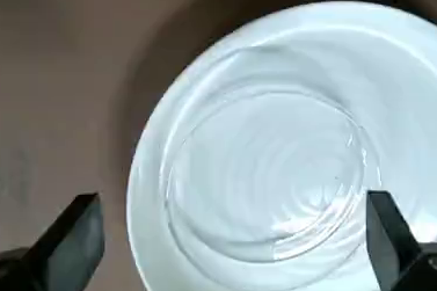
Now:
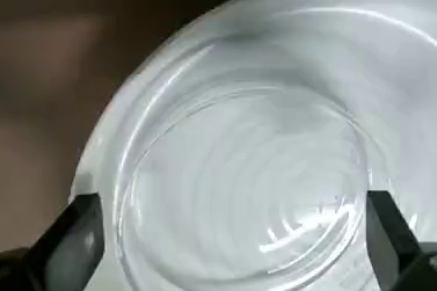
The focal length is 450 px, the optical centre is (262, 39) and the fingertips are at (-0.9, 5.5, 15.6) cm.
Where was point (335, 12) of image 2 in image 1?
[339, 29]
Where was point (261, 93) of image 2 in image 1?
[277, 93]
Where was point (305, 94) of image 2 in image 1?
[312, 95]
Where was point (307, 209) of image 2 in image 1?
[313, 188]
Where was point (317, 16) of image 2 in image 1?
[324, 32]
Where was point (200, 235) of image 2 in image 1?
[227, 206]
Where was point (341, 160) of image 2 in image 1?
[340, 148]
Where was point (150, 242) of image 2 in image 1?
[188, 211]
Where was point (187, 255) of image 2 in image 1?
[217, 222]
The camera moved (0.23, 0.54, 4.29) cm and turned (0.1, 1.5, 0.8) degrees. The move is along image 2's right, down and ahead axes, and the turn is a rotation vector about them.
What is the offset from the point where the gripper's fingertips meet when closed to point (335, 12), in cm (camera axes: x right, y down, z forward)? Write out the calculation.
Match in image 1: (339, 29)
Lens distortion: small
With the camera's turn undone = (339, 29) rotated by (-0.1, -1.5, -0.8) degrees = (327, 29)
Parallax in y = 29 - 12 = 17 px
Pixels from centre = 29 - 39 = -10 px
Depth = (focal length * move down - pixels from centre * move ahead) / parallax = (450 * 0.54 - (-10) * 4.29) / 17 = (243 - (-42.9)) / 17 = 285.9 / 17 = 16.8 cm
Right of the camera = (x - centre x) * depth / focal length = (335 - 262) * 16.8 / 450 = 2.7 cm
Down from the camera = (y - centre y) * depth / focal length = (12 - 39) * 16.8 / 450 = -1.0 cm
Offset = (right, down, depth) - fingertips = (2.7, -1.0, 16.8) - (-0.9, 5.5, 15.6) = (3.6, -6.5, 1.2) cm
Between the fingers? no
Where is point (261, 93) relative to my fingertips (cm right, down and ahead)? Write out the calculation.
Match in image 1: (277, 93)
Lens distortion: small
With the camera's turn undone = (277, 93) rotated by (-0.1, -1.5, -0.8) degrees = (266, 94)
Parallax in x = 266 - 261 = 5 px, too small to triangulate
Depth by eye ~ 16.5 cm
Right of the camera = (x - centre x) * depth / focal length = (261 - 262) * 16.5 / 450 = 0.0 cm
Down from the camera = (y - centre y) * depth / focal length = (93 - 39) * 16.5 / 450 = 2.0 cm
Offset = (right, down, depth) - fingertips = (0.0, 2.0, 16.5) - (-0.9, 5.5, 15.6) = (0.9, -3.5, 0.9) cm
Between the fingers? no
